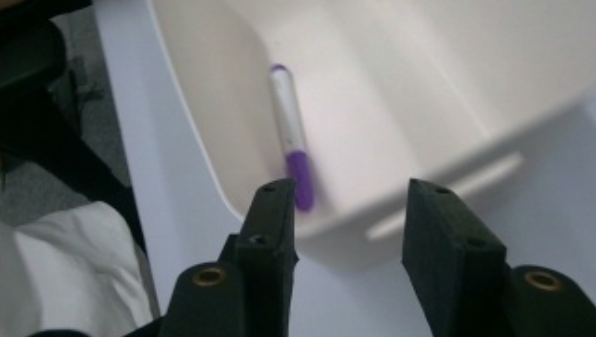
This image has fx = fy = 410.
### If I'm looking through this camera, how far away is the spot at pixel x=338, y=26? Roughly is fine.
14 in

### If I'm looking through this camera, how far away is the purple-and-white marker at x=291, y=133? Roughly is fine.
13 in

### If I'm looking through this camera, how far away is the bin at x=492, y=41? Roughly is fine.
11 in

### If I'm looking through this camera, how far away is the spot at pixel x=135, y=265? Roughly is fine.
17 in

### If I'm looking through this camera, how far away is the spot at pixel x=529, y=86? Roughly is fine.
10 in

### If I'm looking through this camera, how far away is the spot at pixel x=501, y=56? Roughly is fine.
11 in

